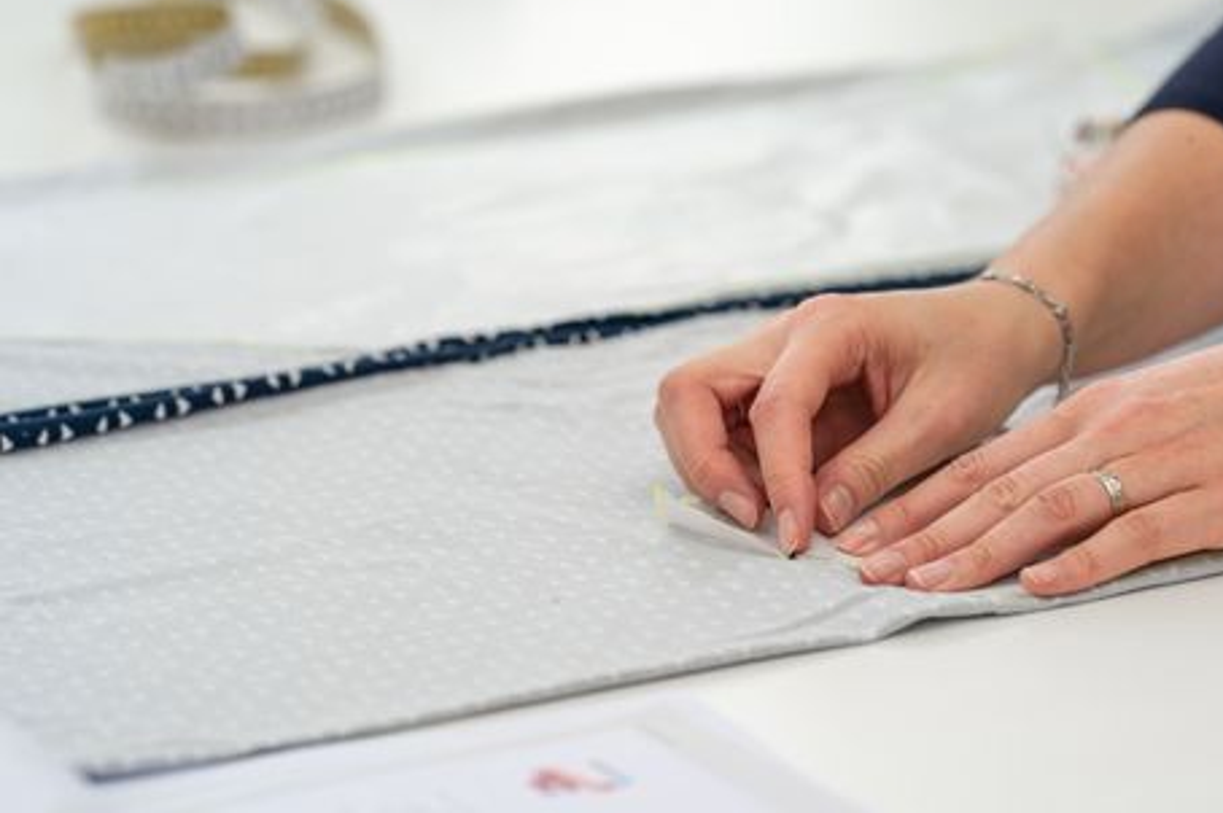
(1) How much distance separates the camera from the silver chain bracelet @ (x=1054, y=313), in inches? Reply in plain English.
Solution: The distance between the lens and the silver chain bracelet @ (x=1054, y=313) is 39.3 in.
